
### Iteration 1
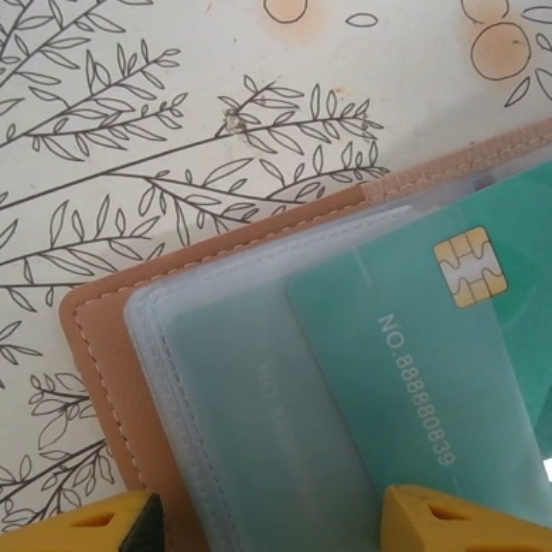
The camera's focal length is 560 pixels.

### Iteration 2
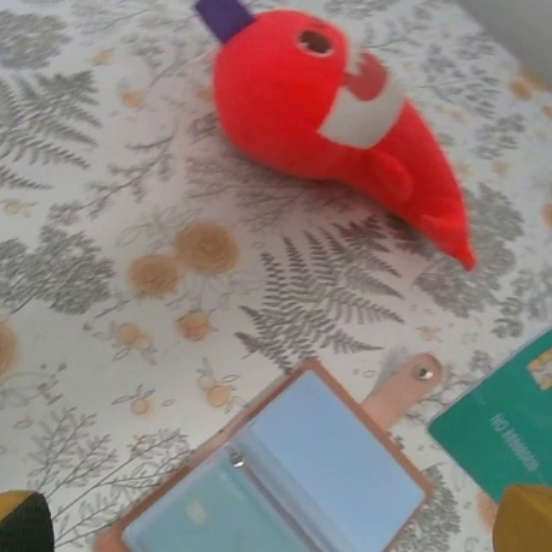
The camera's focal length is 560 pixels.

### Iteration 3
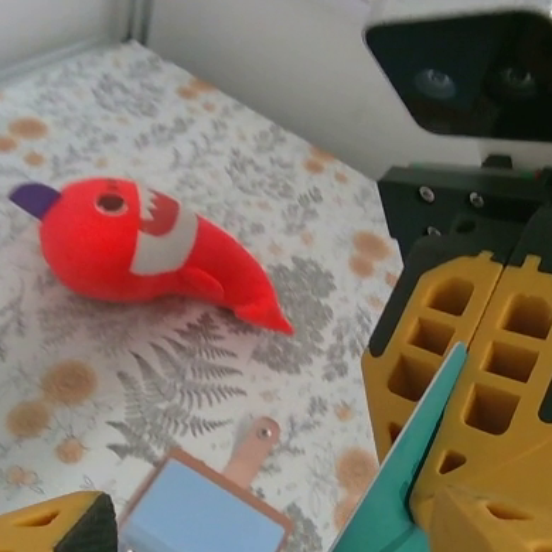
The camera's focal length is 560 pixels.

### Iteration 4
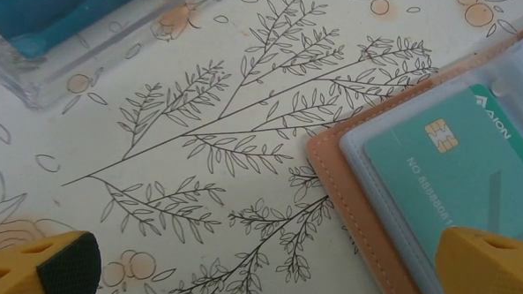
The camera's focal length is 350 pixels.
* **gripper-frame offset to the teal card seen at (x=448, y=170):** 0.06 meters right; 0.00 meters up; 0.03 meters forward
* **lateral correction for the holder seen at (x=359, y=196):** 0.03 meters right
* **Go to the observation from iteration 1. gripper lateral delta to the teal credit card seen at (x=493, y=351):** 0.04 meters right
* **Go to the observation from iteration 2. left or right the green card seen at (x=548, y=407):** right
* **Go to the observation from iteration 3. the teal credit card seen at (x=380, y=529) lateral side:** right
